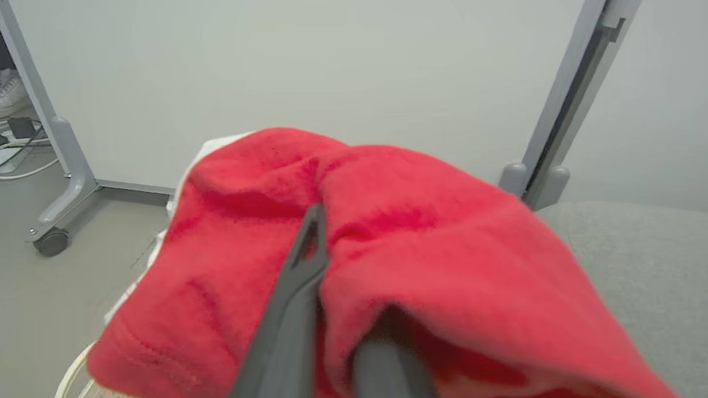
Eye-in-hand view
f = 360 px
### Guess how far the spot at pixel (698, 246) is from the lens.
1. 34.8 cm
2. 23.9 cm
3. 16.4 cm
1. 34.8 cm

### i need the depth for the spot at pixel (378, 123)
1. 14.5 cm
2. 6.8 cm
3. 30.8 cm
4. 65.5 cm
4. 65.5 cm

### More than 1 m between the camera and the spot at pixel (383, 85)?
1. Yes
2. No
2. No

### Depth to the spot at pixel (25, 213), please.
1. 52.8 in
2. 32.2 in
2. 32.2 in

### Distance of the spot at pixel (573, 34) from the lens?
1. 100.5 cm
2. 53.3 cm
2. 53.3 cm

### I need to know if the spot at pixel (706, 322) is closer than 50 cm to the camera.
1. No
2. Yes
2. Yes

